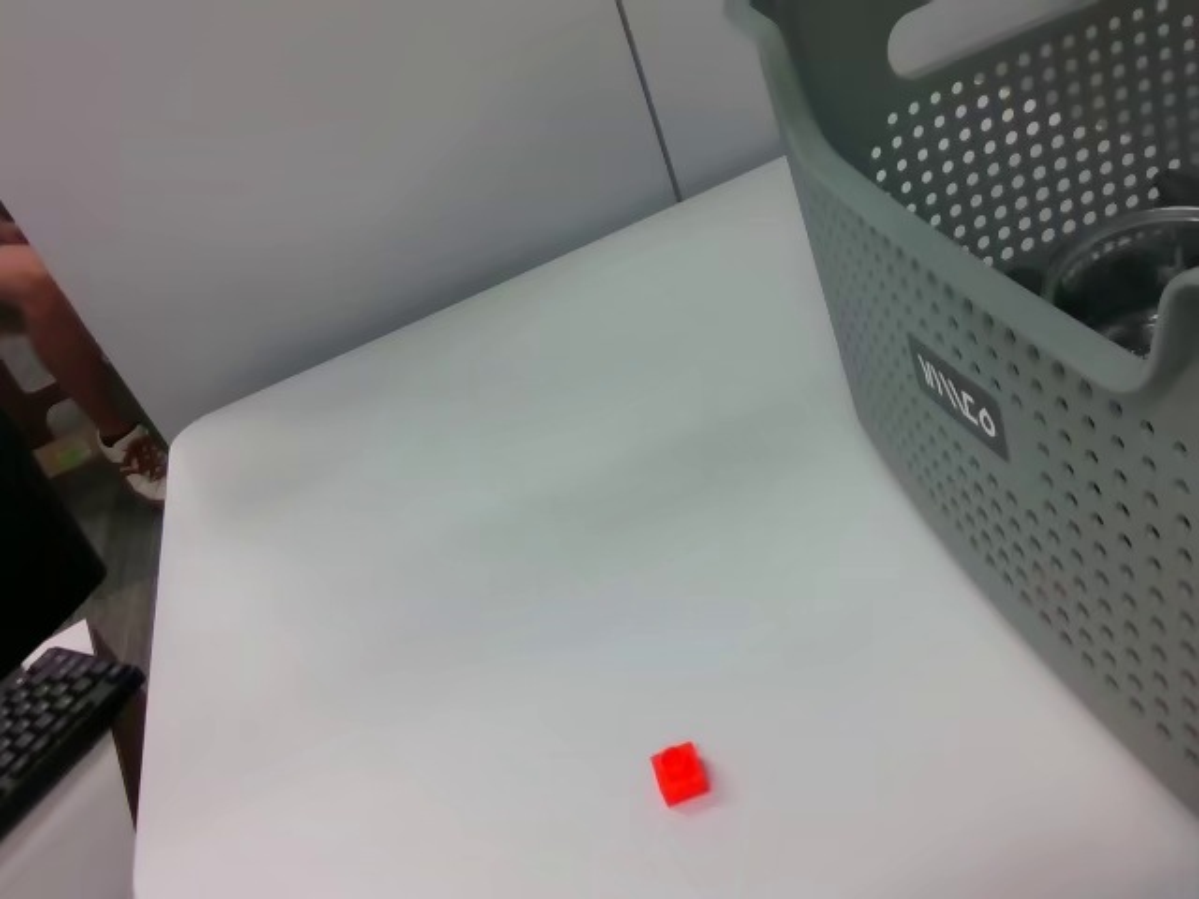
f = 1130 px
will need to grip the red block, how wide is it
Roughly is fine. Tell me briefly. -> About 18 mm.
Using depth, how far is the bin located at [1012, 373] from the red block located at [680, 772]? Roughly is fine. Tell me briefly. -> Roughly 178 mm.
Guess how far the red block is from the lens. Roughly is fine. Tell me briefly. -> 389 mm or so.
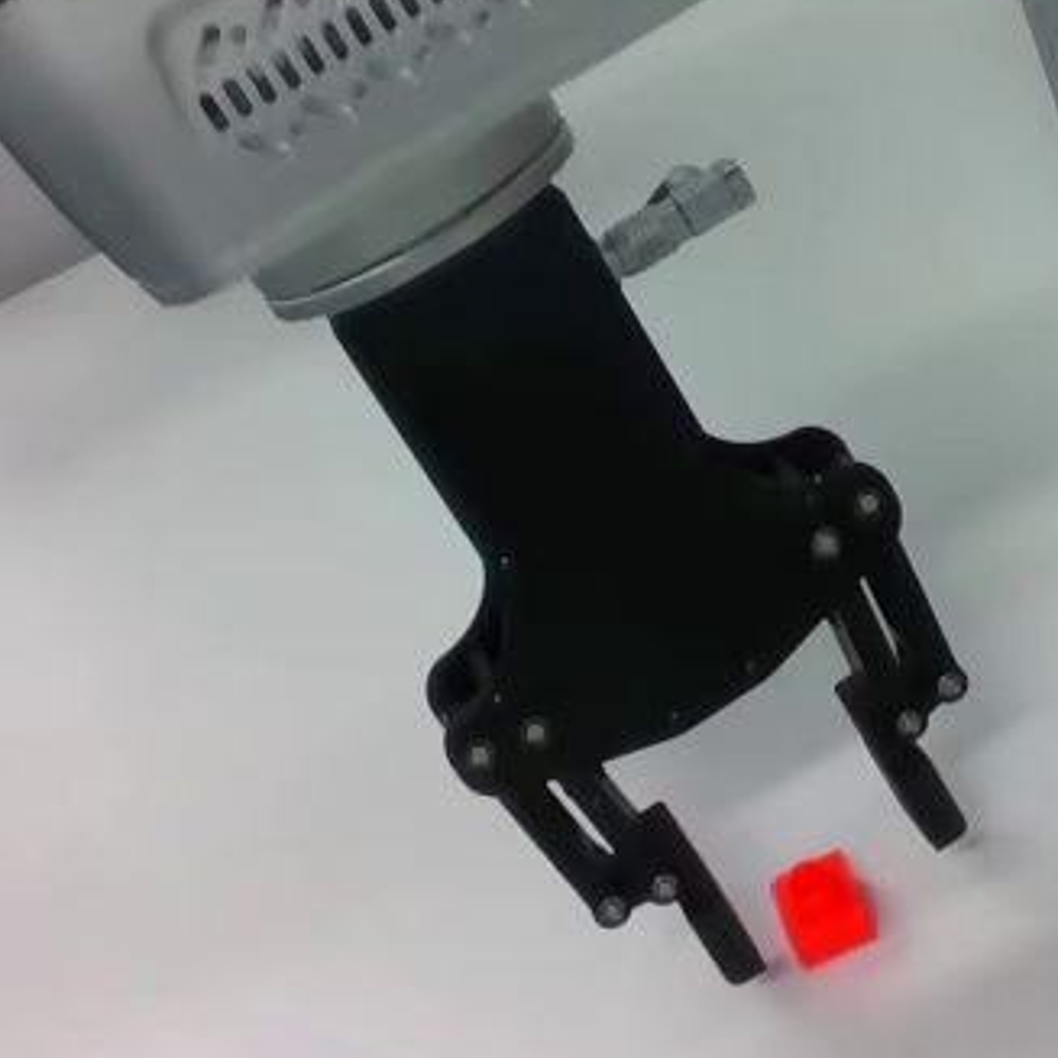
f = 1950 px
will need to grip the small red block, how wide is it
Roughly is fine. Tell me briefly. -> About 18 mm.
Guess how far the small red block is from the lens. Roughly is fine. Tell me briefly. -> 370 mm or so.
